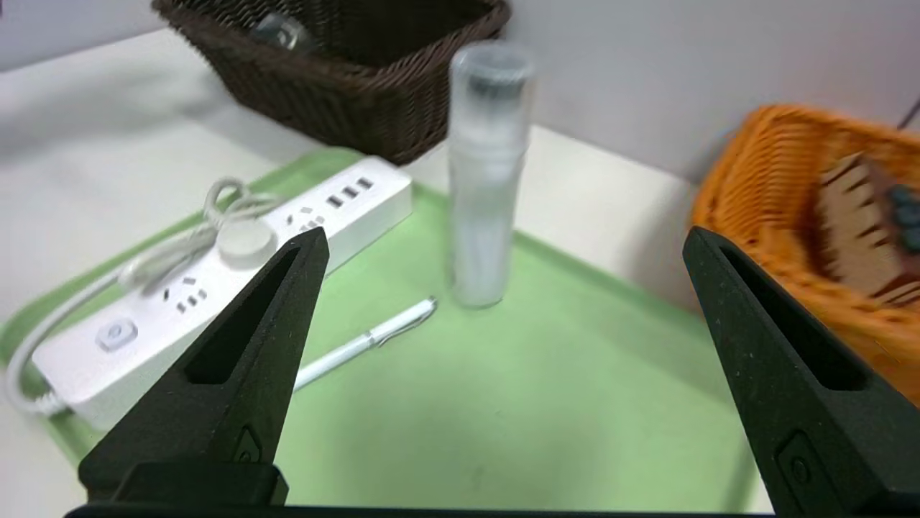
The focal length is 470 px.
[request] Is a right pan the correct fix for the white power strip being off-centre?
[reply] No
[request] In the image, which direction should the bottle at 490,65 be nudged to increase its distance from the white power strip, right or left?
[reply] Right
